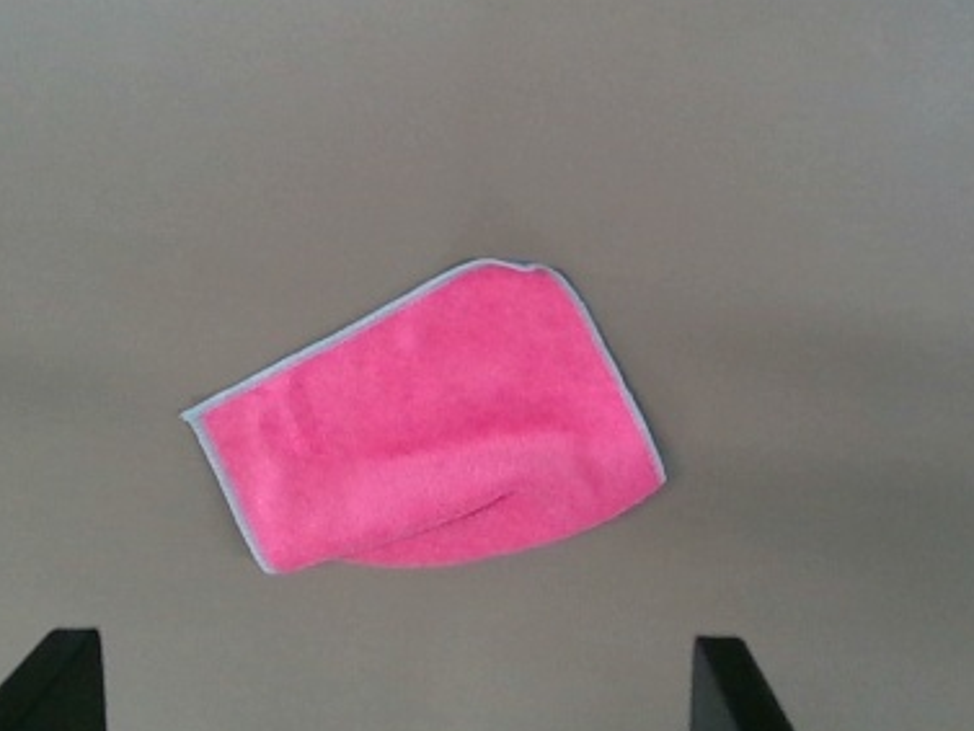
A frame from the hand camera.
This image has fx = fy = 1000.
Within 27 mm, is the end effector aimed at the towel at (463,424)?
no

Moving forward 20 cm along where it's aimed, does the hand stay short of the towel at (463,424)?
yes

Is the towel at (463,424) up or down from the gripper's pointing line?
down

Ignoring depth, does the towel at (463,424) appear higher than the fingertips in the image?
yes

